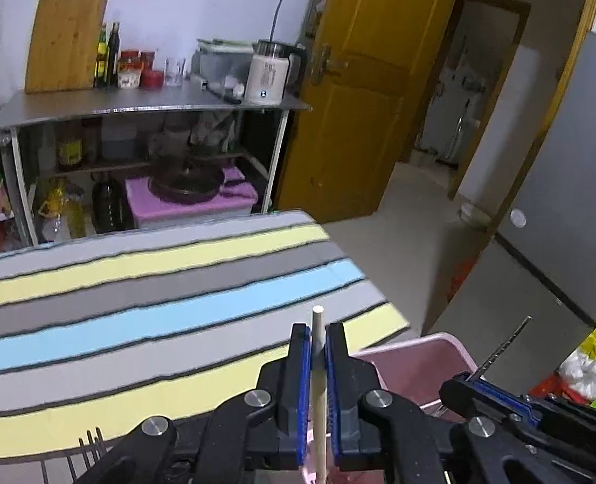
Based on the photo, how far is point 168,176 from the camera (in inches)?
49.00

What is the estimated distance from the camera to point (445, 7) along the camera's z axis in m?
1.346

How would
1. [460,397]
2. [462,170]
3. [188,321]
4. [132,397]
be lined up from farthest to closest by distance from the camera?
[462,170] → [188,321] → [132,397] → [460,397]

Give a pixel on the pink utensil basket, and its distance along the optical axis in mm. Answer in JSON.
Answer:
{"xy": [432, 356], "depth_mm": 250}

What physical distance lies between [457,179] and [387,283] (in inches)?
69.83

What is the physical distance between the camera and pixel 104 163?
47.21 inches

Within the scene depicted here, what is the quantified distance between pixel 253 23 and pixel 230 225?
50.06 inches

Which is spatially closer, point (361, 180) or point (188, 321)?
point (188, 321)

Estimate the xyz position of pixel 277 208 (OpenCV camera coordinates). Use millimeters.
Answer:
(-103, -171, 1667)

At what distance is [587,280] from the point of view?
2.292 feet

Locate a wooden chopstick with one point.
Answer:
(319, 388)

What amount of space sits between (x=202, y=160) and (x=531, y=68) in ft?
8.360

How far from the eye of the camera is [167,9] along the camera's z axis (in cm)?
106.7

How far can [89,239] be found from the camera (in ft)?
1.423

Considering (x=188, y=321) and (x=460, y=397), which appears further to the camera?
(x=188, y=321)

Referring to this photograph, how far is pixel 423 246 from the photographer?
2031 mm

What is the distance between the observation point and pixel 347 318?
428mm

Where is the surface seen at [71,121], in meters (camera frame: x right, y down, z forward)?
(-0.912, -0.479, 1.035)

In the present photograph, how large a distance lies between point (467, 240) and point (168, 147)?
6.866 feet
